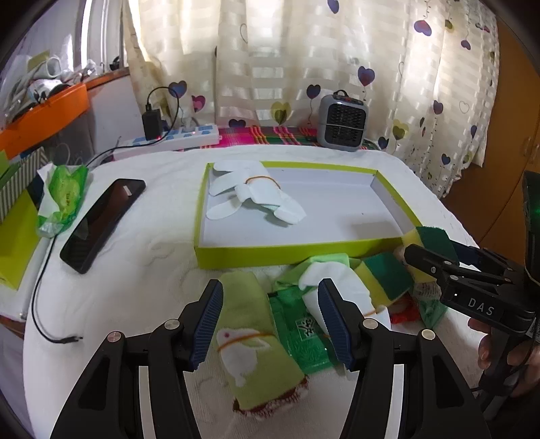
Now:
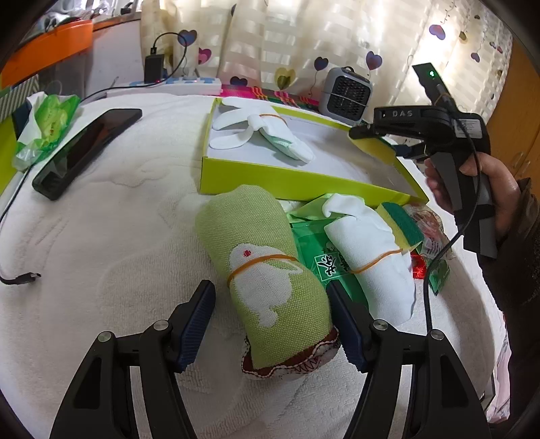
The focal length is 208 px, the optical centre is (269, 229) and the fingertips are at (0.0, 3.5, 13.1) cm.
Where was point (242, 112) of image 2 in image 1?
[233, 176]
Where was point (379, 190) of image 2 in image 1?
[364, 243]
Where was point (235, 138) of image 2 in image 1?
[229, 205]
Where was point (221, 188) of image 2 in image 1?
[216, 266]
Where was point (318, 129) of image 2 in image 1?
[311, 175]
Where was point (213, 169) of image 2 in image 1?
[205, 254]
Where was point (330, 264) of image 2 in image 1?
[309, 326]
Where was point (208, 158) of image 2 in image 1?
[199, 248]
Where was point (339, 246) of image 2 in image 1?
[313, 314]
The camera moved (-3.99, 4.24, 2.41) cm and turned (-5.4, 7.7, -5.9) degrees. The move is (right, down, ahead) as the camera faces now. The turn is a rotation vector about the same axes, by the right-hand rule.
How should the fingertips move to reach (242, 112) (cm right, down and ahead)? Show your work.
Same point in image 1: (233, 176)
Lens distortion: too large to triangulate
Estimated depth ≈ 22.0 cm
Right of the camera ≈ -3.3 cm
Down from the camera ≈ -14.1 cm
From the fingertips = (right, down, depth) − fingertips = (-3.3, -14.1, 22.0) − (0.0, 3.5, 13.1) = (-3.3, -17.6, 8.9) cm
Between the fingers? no
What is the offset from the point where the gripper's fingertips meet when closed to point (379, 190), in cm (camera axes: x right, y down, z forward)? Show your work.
Same point in image 1: (364, 243)
Lens distortion: too large to triangulate
Estimated depth ≈ 18.6 cm
Right of the camera ≈ 11.0 cm
Down from the camera ≈ -3.9 cm
From the fingertips = (right, down, depth) − fingertips = (11.0, -3.9, 18.6) − (0.0, 3.5, 13.1) = (11.0, -7.4, 5.5) cm
Between the fingers? no
